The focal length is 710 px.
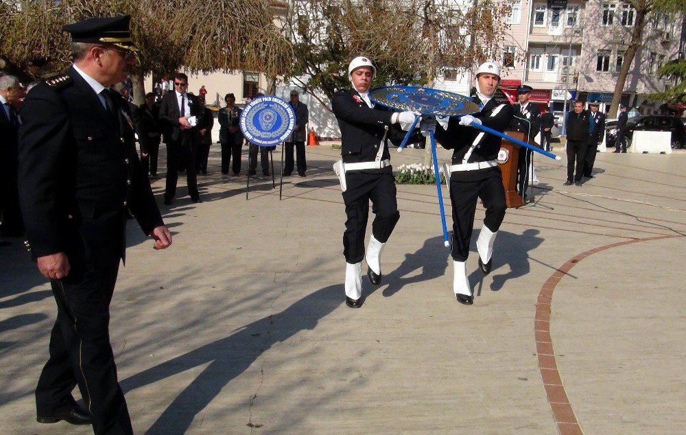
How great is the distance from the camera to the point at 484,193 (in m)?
6.58

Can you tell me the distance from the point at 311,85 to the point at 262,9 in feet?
27.1

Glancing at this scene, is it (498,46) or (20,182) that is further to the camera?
(498,46)

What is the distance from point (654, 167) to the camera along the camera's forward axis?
72.8 feet

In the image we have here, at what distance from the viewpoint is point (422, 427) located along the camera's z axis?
397 cm

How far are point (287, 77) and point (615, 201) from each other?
7.43 m

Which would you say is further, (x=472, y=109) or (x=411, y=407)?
(x=472, y=109)

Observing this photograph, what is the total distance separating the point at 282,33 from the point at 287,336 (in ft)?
34.2

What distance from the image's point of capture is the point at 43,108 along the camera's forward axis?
3.18 meters

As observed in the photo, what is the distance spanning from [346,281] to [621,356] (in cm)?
228

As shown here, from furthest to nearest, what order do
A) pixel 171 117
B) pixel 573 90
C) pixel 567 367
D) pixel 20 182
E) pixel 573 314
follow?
pixel 573 90 > pixel 171 117 > pixel 573 314 > pixel 567 367 > pixel 20 182

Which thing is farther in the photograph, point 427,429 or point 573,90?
point 573,90

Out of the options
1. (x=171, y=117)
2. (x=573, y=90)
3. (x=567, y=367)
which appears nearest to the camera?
(x=567, y=367)

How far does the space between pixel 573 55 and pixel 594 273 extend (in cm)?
5429

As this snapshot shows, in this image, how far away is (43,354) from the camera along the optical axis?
4906 mm

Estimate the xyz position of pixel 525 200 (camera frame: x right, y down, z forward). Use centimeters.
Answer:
(330, -32, 1288)

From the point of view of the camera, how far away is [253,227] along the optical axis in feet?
31.9

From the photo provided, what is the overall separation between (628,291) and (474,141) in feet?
7.01

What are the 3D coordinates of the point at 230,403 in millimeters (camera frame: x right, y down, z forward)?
(-665, 1100, 4234)

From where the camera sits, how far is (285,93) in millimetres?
29656

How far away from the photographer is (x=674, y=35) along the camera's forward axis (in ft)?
189

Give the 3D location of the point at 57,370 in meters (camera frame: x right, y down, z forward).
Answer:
(-1.51, 0.81, 3.79)

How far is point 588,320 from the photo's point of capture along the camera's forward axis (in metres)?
5.91
